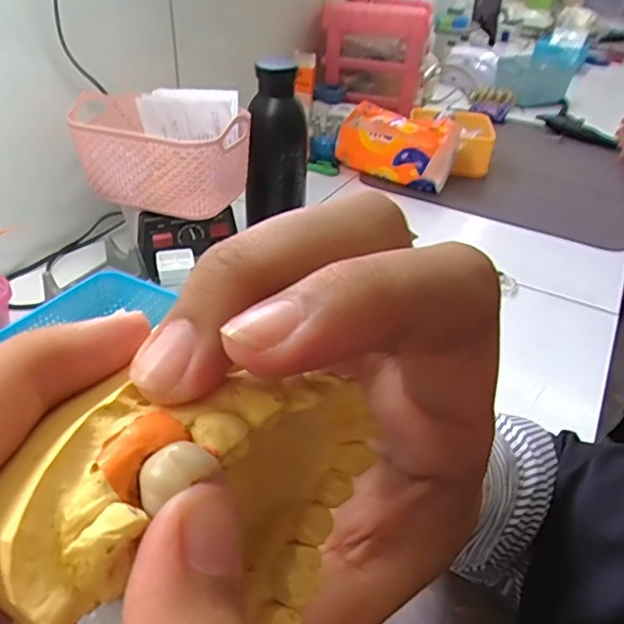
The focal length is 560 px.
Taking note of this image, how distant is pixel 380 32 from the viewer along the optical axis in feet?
2.995

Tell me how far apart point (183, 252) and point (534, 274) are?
555 millimetres

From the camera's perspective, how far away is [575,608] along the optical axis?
246 mm

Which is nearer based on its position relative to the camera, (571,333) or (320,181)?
(571,333)

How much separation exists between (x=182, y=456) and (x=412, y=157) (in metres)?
0.774

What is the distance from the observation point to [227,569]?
0.071m

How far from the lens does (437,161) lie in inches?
31.06

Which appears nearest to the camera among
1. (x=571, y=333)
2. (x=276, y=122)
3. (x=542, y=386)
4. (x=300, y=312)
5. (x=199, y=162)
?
(x=300, y=312)

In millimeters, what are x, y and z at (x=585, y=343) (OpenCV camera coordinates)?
(326, 37, 664)

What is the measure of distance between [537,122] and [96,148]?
2.847 feet

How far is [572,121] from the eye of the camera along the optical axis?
1082 mm

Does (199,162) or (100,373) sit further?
(199,162)

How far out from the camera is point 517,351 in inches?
28.41

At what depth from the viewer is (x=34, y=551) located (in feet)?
0.216

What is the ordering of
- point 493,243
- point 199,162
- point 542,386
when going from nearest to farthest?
point 199,162 < point 542,386 < point 493,243

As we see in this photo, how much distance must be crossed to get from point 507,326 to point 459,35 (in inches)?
35.82

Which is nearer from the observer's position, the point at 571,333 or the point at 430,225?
the point at 571,333

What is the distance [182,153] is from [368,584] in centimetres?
44.0

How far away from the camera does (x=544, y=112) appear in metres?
1.110

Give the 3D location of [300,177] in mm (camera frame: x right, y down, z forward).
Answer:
(-13, -155, 640)

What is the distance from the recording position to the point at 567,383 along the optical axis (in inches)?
28.73

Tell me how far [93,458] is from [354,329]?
0.039 meters

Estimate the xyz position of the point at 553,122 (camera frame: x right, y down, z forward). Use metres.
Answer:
(0.467, -0.367, 1.076)
